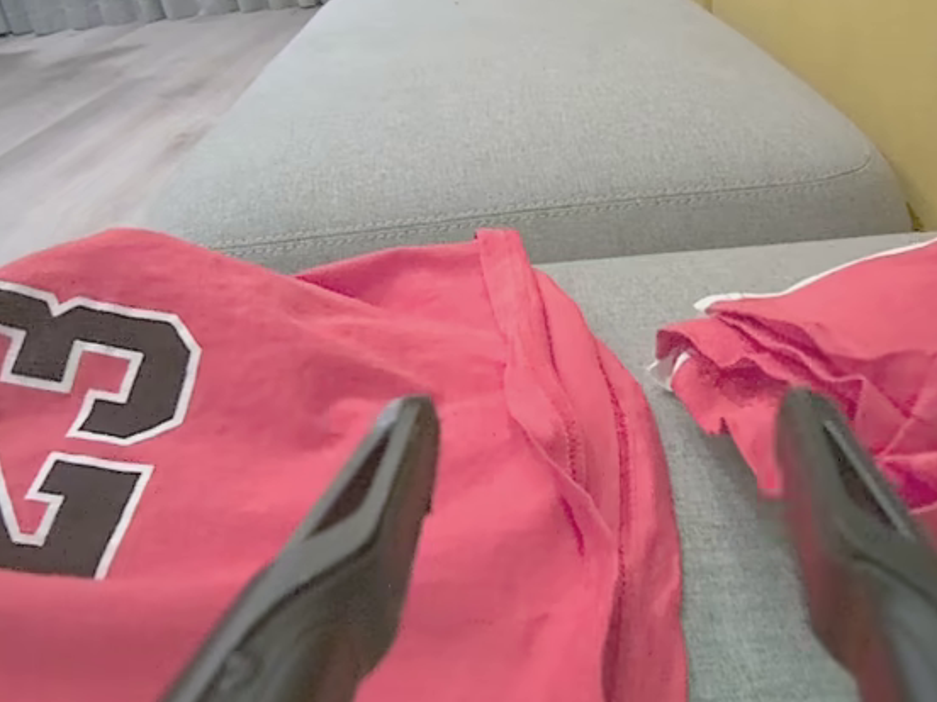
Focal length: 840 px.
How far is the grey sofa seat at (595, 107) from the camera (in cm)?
68.1
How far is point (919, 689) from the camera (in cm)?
6.9
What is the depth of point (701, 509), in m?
0.22
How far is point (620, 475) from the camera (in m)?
0.22
